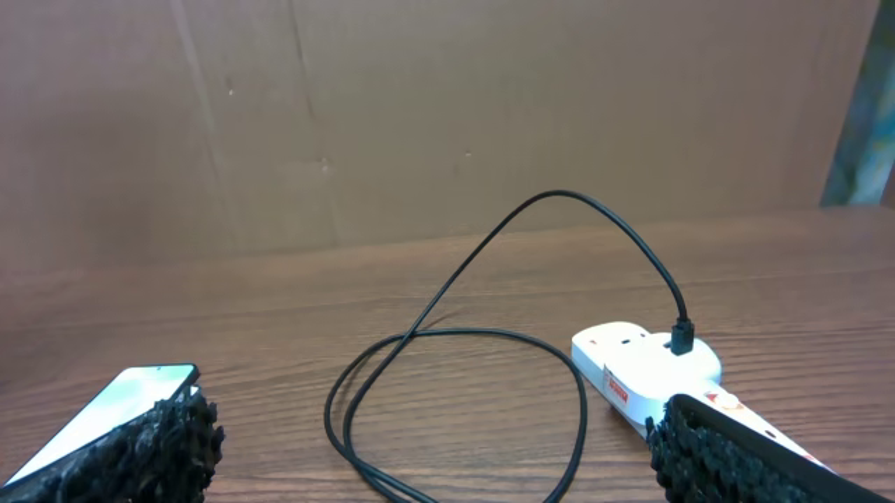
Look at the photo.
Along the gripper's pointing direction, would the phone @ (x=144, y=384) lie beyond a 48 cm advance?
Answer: No
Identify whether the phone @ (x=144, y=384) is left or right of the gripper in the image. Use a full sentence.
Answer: Relative to the end effector, the phone @ (x=144, y=384) falls on the left.
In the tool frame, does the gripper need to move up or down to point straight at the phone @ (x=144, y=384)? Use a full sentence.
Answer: In the gripper frame, the vertical direction toward the phone @ (x=144, y=384) is down.
